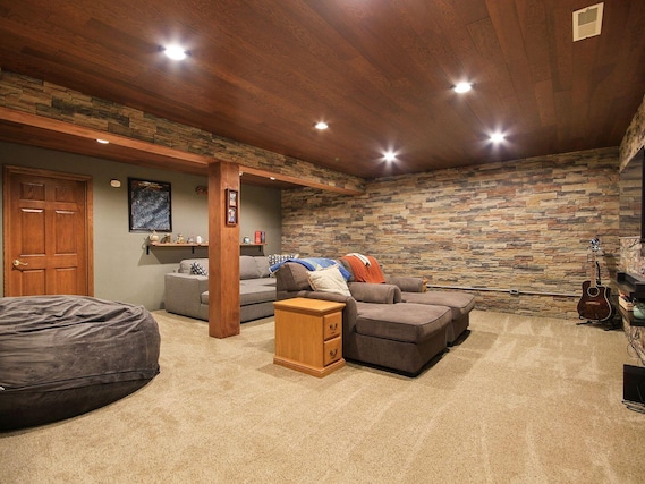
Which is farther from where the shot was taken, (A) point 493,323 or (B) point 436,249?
(B) point 436,249

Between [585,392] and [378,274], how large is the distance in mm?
2432

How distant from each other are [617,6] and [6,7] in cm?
337

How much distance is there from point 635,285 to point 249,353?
3386 millimetres

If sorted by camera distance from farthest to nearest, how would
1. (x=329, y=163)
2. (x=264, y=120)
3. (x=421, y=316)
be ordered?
(x=329, y=163) > (x=264, y=120) > (x=421, y=316)

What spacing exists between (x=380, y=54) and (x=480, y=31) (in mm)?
626

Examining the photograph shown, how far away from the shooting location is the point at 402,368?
2942 mm

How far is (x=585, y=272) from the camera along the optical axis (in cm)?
485

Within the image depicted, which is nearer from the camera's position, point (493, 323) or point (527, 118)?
point (527, 118)

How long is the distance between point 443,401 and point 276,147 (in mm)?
3688

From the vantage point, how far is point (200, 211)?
6578mm

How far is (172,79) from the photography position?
9.11 feet

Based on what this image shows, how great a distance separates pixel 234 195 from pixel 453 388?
324 cm

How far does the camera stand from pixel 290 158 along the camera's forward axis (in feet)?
17.5

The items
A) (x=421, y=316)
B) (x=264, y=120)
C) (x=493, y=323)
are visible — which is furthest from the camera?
(x=493, y=323)

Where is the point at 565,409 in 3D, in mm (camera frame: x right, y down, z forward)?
(1659, 1146, 2347)

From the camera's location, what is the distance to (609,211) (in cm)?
471

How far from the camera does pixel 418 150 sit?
4831 mm

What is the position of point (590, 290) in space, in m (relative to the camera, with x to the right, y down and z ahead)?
(3.64, 0.66, 4.66)

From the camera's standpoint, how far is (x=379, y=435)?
80.8 inches

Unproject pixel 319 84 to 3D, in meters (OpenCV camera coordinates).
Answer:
(-0.03, -1.28, 2.82)

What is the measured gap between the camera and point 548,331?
435 centimetres

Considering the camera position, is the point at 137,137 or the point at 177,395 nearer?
the point at 177,395
